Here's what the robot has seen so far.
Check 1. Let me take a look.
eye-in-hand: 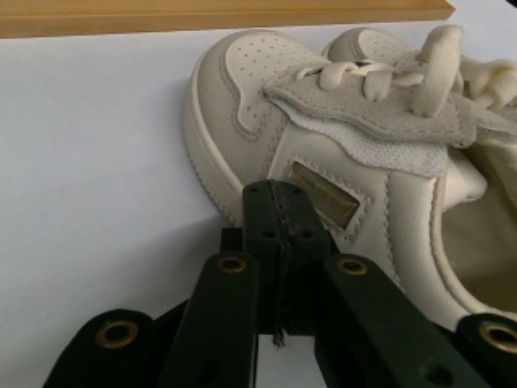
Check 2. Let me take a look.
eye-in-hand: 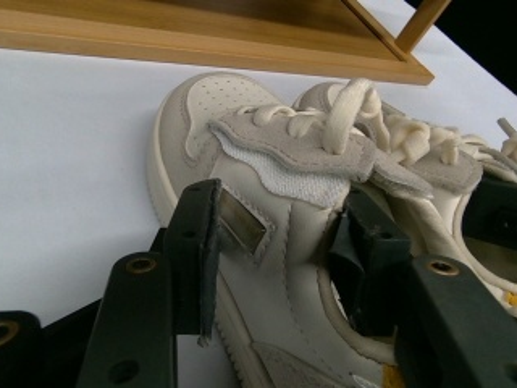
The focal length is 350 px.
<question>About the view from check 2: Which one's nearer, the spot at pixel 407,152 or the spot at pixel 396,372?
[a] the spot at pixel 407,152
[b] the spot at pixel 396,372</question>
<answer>b</answer>
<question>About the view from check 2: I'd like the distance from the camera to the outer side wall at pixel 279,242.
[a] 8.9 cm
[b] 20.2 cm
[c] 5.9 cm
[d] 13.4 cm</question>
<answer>a</answer>
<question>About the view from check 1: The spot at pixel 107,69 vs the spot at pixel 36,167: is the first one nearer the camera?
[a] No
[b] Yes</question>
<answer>a</answer>
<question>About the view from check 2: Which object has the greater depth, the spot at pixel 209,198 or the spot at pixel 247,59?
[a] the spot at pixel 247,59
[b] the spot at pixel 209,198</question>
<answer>a</answer>
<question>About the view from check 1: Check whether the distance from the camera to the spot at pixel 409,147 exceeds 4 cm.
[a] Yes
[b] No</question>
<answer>a</answer>
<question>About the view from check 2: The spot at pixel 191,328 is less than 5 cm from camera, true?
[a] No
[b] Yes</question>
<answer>a</answer>
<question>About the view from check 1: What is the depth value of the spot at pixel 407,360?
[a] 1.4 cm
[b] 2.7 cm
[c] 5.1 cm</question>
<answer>c</answer>
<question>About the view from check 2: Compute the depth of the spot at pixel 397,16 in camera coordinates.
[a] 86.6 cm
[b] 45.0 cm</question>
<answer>b</answer>
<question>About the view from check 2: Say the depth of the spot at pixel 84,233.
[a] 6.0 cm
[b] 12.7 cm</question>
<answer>b</answer>
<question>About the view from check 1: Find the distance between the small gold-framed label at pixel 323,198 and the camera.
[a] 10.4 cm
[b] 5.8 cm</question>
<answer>a</answer>
